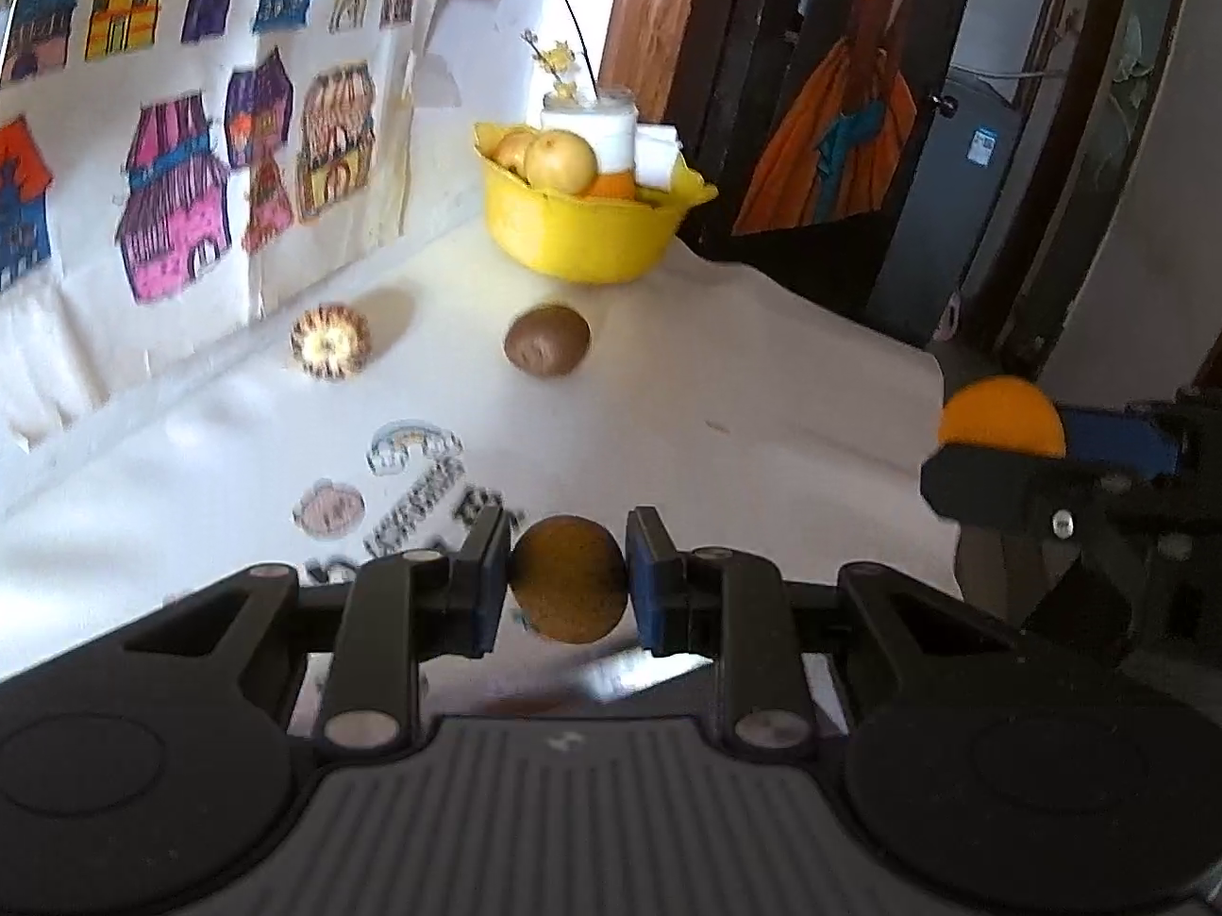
**Question:** how wide the small kiwi at x=547, y=339 is? I need it in inches. No need to be exact.
**Answer:** 2 inches

**Question:** how far apart the yellow bowl at x=562, y=237 and the small brown fruit at x=568, y=577
I need it in inches. No need to be exact.
**Answer:** 18 inches

**Question:** What's the z-distance of the small brown fruit at x=568, y=577 from the camera? I need it in inches. No need to be exact.
**Answer:** 5 inches

